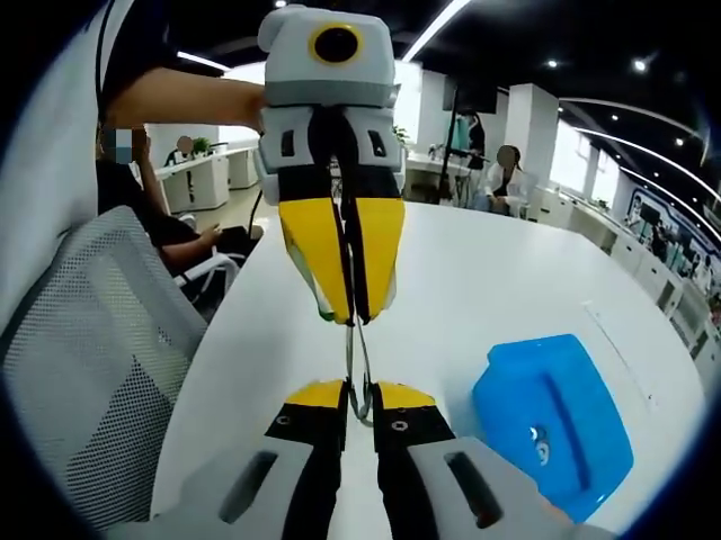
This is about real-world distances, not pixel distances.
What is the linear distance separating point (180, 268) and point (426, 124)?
418.1 cm

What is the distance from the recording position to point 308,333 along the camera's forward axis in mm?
229

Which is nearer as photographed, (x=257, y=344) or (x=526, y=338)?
(x=257, y=344)

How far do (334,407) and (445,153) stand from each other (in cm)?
185.6

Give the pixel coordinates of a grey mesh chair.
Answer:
(79, 371)

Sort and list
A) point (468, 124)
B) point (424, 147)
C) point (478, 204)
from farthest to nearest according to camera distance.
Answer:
point (424, 147) > point (478, 204) > point (468, 124)

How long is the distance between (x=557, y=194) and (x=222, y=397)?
362.8 cm

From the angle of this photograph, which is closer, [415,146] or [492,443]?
[492,443]

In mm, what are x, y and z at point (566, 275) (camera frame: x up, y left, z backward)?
(1, -445, -380)

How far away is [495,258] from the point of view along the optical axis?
404 millimetres

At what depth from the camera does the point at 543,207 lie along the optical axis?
8.946 feet

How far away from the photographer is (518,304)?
29.0 cm

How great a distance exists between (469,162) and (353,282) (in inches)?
90.87

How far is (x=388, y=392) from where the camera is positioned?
96 mm

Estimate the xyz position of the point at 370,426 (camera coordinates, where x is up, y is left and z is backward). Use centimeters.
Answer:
(-11.4, -0.6, -15.4)

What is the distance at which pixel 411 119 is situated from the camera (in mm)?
3404

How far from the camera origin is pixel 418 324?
25.2 cm

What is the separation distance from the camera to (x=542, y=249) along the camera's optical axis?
0.48m
